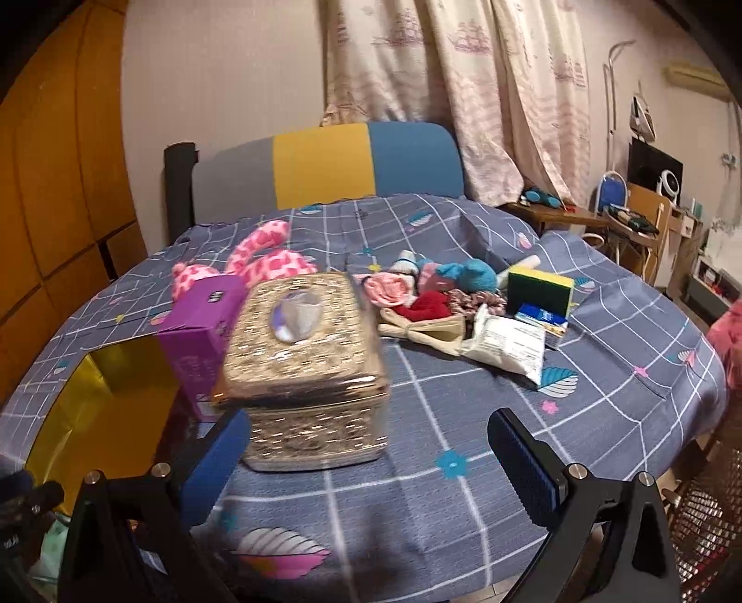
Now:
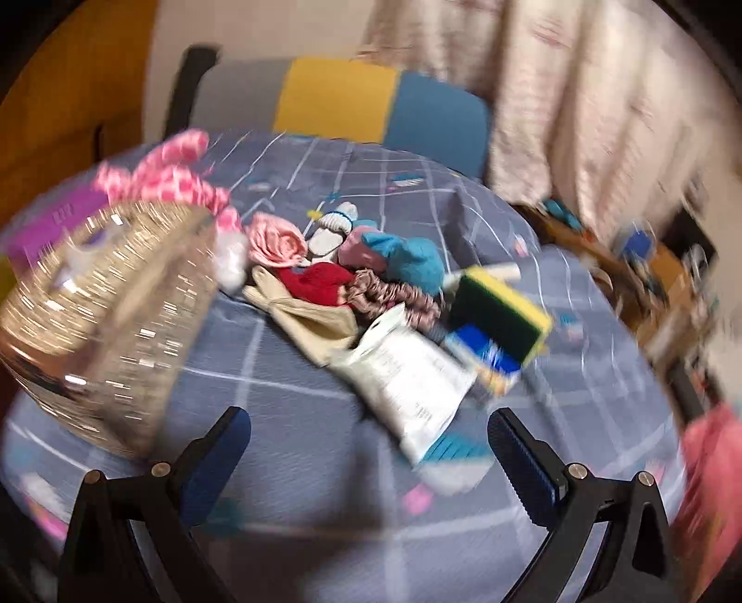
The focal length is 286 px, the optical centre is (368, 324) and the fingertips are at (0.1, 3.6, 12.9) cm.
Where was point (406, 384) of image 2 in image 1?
[513, 345]
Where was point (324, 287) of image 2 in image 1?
[438, 306]
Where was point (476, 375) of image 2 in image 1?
[544, 330]
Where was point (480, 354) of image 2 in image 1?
[539, 319]
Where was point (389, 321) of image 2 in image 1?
[481, 316]
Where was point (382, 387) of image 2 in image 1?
[501, 351]
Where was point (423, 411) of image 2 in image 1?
[529, 356]
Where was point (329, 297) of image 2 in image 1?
[445, 311]
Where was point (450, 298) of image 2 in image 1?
[504, 293]
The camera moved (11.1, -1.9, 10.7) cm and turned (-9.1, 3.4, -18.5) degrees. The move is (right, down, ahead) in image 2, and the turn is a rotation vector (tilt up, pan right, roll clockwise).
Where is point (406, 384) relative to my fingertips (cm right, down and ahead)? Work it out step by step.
Match in image 1: (513, 345)
Lens distortion: too large to triangulate
Estimated depth ≈ 20.0 cm
Right of the camera ≈ 2.8 cm
Down from the camera ≈ 4.3 cm
From the fingertips = (right, down, depth) − fingertips = (2.8, 4.3, 20.0) − (0.1, 3.6, 12.9) = (2.7, 0.7, 7.1) cm
Would closing now pinch that exact spot? no
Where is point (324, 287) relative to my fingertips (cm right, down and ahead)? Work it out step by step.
Match in image 1: (438, 306)
Lens distortion: small
With the camera's turn undone = (438, 306) rotated by (9.1, -3.4, 18.5) degrees = (431, 282)
Shift in x = 431 − 324 = 107 px
Pixels from centre = 431 − 368 = 63 px
Depth = (focal length × move right − pixels from centre × move ahead) ÷ shift = (286 × 11.1 − 63 × 10.7) ÷ 107 = (3174.6 − 674.1) ÷ 107 = 2500.5 ÷ 107 = 23.4 cm
Right of the camera = (x − centre x) × depth ÷ focal length = (324 − 368) × 23.4 ÷ 286 = -3.6 cm
Down from the camera = (y − centre y) × depth ÷ focal length = (287 − 324) × 23.4 ÷ 286 = -3.0 cm
From the fingertips = (right, down, depth) − fingertips = (-3.6, -3.0, 23.4) − (0.1, 3.6, 12.9) = (-3.7, -6.6, 10.5) cm
Would closing now pinch that exact spot? no
